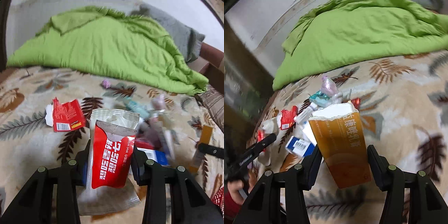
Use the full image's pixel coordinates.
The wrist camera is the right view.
Out of the white tube at 305,113 and the torn orange carton at 344,143, closest to the camera is the torn orange carton.
Judging by eye, the spot at pixel 320,191 is 155 millimeters from the camera.
The teal box at 319,99 lies at roughly 259 millimeters from the camera.
The pale purple wrapper at 329,86 appears at a camera distance of 211 millimeters.
The distance from the camera to the spot at pixel 303,146 is 209 millimeters.
